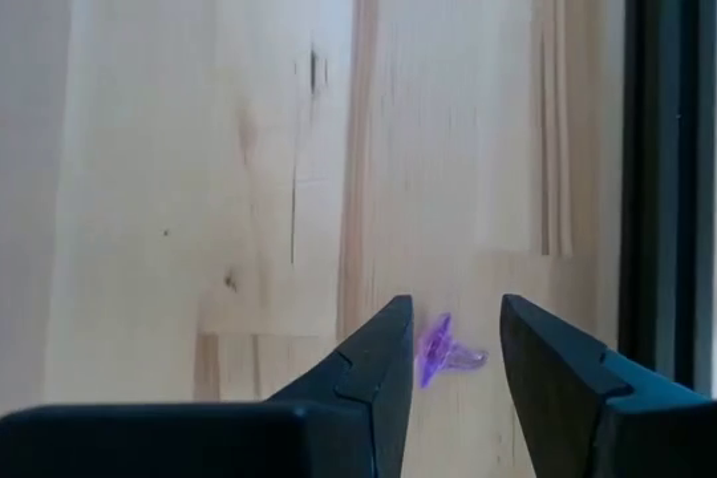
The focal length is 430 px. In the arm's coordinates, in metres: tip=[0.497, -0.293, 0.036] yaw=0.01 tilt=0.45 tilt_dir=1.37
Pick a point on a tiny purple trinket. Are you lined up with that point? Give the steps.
Tiny purple trinket: pixel (441, 356)
Spot straight below the gripper: (443, 303)
Error right in the picture ≈ 0.000 m
Error up in the picture ≈ -0.018 m
Picture right, in the arm's axes = (cos(yaw), sin(yaw)) = (cos(0.01), sin(0.01)) = (1.000, 0.010)
Picture up, in the arm's axes = (-sin(yaw), cos(yaw)) = (-0.010, 1.000)
Move = error right * picture right + error up * picture up = 0.000 * (1.000, 0.010) + (-0.018) * (-0.010, 1.000) = (0.000, -0.018) m
Target = tip + move = (0.497, -0.293) + (0.000, -0.018) = (0.497, -0.311) m
Length of the move = sqrt(0.000^2 + (-0.018)^2) = 0.018 m
Lined up (within 0.02 m)? 0.018 < 0.02, so yes
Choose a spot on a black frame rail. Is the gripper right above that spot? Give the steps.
Black frame rail: pixel (667, 186)
Spot straight below the gripper: (443, 303)
Error right in the picture ≈ 0.074 m
Error up in the picture ≈ 0.039 m
Picture right, in the arm's axes = (cos(yaw), sin(yaw)) = (cos(0.01), sin(0.01)) = (1.000, 0.010)
Picture up, in the arm's axes = (-sin(yaw), cos(yaw)) = (-0.010, 1.000)
Move = error right * picture right + error up * picture up = 0.074 * (1.000, 0.010) + 0.039 * (-0.010, 1.000) = (0.074, 0.040) m
Target = tip + move = (0.497, -0.293) + (0.074, 0.040) = (0.571, -0.253) m
Length of the move = sqrt(0.074^2 + 0.040^2) = 0.084 m
Lined up (within 0.02 m)? 0.084 >= 0.02, so no
